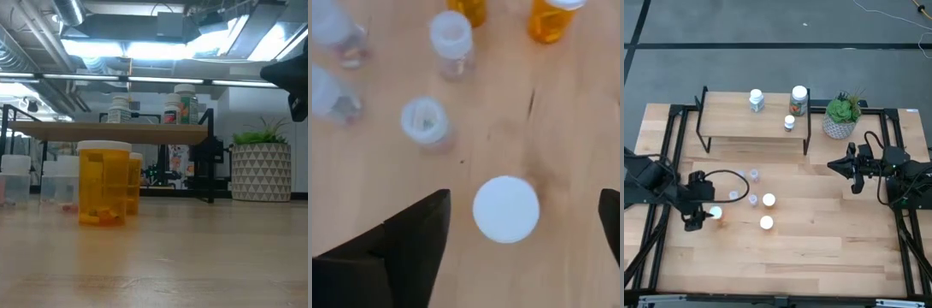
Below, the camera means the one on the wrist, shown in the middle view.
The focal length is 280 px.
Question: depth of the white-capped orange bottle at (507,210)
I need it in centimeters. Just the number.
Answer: 18.7

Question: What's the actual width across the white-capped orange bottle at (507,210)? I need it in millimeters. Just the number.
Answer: 46

